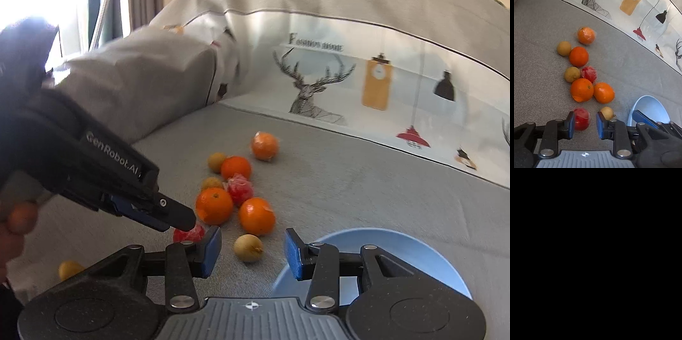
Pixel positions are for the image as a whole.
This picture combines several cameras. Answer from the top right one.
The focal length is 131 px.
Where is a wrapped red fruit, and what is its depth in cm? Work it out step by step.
Location: (581, 118)
Edges: (581, 107), (583, 130)
Size in the image = √((583 - 581)² + (130 - 107)²) = 23 px
True size ≈ 3.4 cm
Depth = focal length · true size / size in the image = 131 · 3.4 / 23 = 19.4 cm
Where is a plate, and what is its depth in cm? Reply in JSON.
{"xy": [649, 106], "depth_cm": 30.3}
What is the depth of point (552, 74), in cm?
21.1
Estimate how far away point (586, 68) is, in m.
0.221
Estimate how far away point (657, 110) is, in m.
0.310
